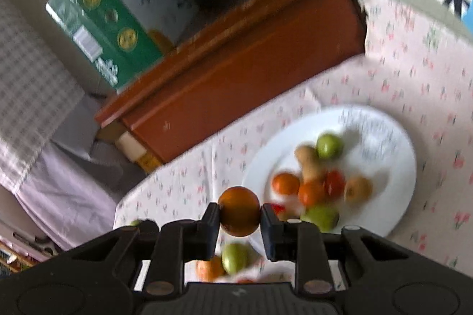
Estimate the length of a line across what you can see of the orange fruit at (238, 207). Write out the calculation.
Physical span ≈ 2.8 cm
Endpoints: (236, 186), (243, 237)
Span in pixels = √((243 − 236)² + (237 − 186)²) = 51 px
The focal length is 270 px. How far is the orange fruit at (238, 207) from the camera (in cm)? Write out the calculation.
Depth = focal length × physical span / span in pixels = 270 × 2.8 / 51 = 14.8 cm
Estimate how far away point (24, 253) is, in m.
0.626
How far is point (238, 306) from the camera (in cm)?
5.1
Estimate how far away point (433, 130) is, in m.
0.238
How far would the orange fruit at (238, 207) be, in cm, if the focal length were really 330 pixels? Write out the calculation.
Depth = focal length × physical span / span in pixels = 330 × 2.8 / 51 = 18.1 cm
